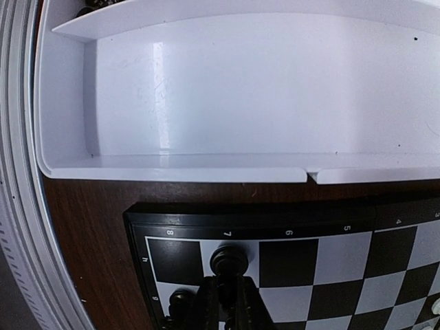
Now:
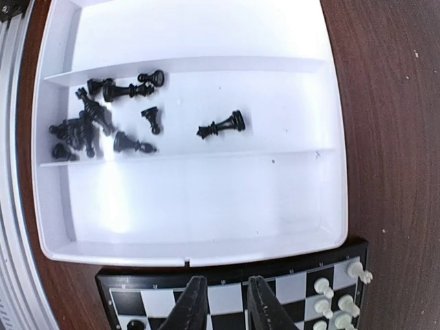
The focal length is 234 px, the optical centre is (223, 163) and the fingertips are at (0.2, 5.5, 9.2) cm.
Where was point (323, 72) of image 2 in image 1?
out of view
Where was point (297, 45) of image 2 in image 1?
out of view
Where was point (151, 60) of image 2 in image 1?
out of view
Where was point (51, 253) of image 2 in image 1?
[52, 168]
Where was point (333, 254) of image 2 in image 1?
out of view
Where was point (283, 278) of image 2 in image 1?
[426, 224]
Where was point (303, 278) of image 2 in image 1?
out of view
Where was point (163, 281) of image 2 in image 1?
[245, 225]
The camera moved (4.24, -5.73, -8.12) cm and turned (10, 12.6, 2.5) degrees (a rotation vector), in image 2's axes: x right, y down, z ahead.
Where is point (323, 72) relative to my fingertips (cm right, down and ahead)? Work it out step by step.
In image 1: out of view, so can't triangulate
Depth ~ 18.7 cm
Right of the camera ~ 9.0 cm
Down from the camera ~ -8.2 cm
Offset = (right, down, depth) - fingertips = (9.0, -8.2, 18.7) - (0.2, 5.5, 9.2) = (8.8, -13.7, 9.5) cm
Between the fingers? no
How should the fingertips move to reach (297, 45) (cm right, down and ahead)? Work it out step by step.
In image 1: out of view, so can't triangulate
Depth ~ 21.1 cm
Right of the camera ~ 7.6 cm
Down from the camera ~ -12.1 cm
Offset = (right, down, depth) - fingertips = (7.6, -12.1, 21.1) - (0.2, 5.5, 9.2) = (7.4, -17.6, 11.9) cm
Between the fingers? no
